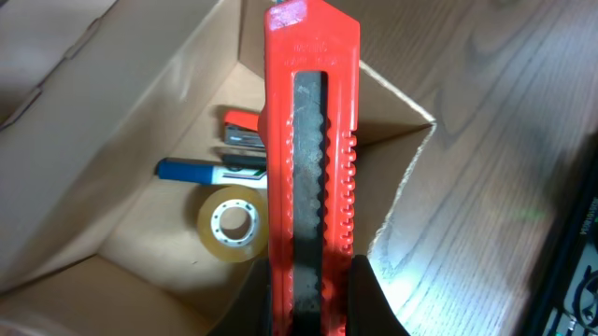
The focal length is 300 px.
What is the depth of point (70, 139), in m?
0.151
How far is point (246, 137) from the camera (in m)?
0.234
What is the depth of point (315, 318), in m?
0.081
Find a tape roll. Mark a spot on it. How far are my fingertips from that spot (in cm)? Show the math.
Where the fingertips would meet: pixel (298, 275), depth ~ 9.5 cm
Tape roll: pixel (231, 248), depth ~ 22.4 cm
Forward = object depth - fingertip depth = 22.4 - 9.5 = 12.9 cm
Right of the fingertips ~ -5.1 cm
Down from the fingertips ~ 2.6 cm
Total distance = sqrt(forward**2 + right**2 + down**2) = sqrt(12.9**2 + (-5.1)**2 + 2.6**2) = 14.1 cm
